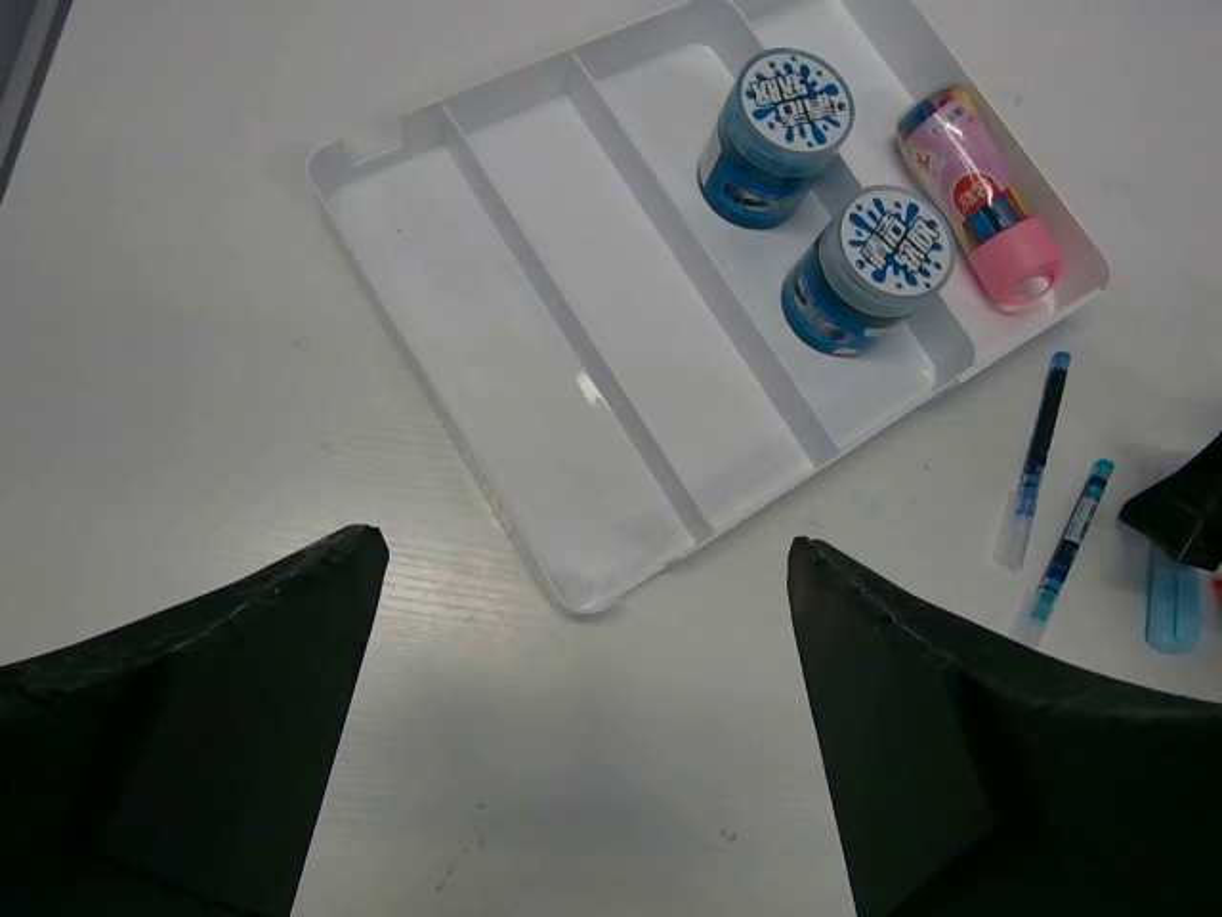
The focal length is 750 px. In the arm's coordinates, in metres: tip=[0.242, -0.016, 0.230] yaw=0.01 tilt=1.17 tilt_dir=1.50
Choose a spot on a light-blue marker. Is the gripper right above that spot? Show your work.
Light-blue marker: at (1033, 621)
Spot straight below the gripper: (511, 628)
Error right in the picture ≈ 0.285 m
Error up in the picture ≈ 0.008 m
Picture right, in the arm's axes = (cos(yaw), sin(yaw)) = (cos(0.01), sin(0.01)) = (1.000, 0.010)
Picture up, in the arm's axes = (-sin(yaw), cos(yaw)) = (-0.010, 1.000)
Move = error right × picture right + error up × picture up = 0.285 × (1.000, 0.010) + 0.008 × (-0.010, 1.000) = (0.285, 0.011) m
Goal = tip + move = (0.242, -0.016) + (0.285, 0.011) = (0.527, -0.005) m
Length of the move = √(0.285² + 0.011²) = 0.285 m
Lined up (within 0.02 m)? 0.285 ≥ 0.02, so no
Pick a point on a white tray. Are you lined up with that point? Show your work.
White tray: at (625, 386)
Spot straight below the gripper: (511, 628)
Error right in the picture ≈ 0.054 m
Error up in the picture ≈ 0.126 m
Picture right, in the arm's axes = (cos(yaw), sin(yaw)) = (cos(0.01), sin(0.01)) = (1.000, 0.010)
Picture up, in the arm's axes = (-sin(yaw), cos(yaw)) = (-0.010, 1.000)
Move = error right × picture right + error up × picture up = 0.054 × (1.000, 0.010) + 0.126 × (-0.010, 1.000) = (0.053, 0.127) m
Goal = tip + move = (0.242, -0.016) + (0.053, 0.127) = (0.295, 0.111) m
Length of the move = √(0.053² + 0.127²) = 0.138 m
Lined up (within 0.02 m)? 0.138 ≥ 0.02, so no
